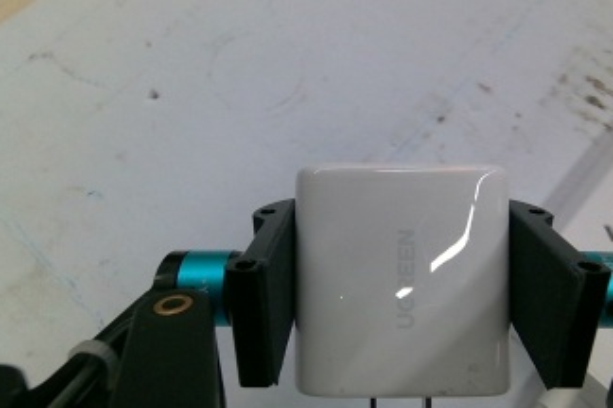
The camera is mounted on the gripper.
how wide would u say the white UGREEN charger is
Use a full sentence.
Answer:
The breadth of the white UGREEN charger is about 0.048 metres.
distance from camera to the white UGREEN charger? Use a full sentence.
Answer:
The white UGREEN charger has a depth from the camera of 0.093 metres.
